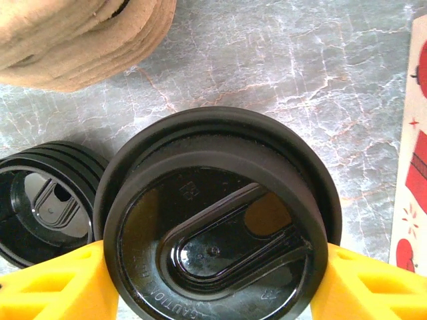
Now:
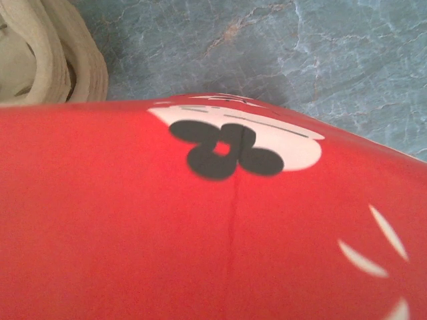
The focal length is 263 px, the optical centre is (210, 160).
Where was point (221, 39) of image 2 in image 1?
out of view
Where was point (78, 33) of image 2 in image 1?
out of view
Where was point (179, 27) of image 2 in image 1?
out of view
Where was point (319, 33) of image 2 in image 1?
out of view
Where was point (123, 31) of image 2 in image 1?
out of view
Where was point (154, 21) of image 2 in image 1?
out of view
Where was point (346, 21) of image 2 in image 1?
out of view
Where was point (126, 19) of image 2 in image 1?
out of view
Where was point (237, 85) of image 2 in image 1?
[339, 40]
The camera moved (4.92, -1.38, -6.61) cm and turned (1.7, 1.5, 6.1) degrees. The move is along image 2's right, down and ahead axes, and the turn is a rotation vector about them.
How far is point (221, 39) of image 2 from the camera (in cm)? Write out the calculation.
In image 1: out of view, so can't triangulate
Depth by eye ≈ 23.9 cm
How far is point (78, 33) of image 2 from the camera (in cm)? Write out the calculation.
In image 1: out of view, so can't triangulate
Depth by eye ≈ 17.4 cm
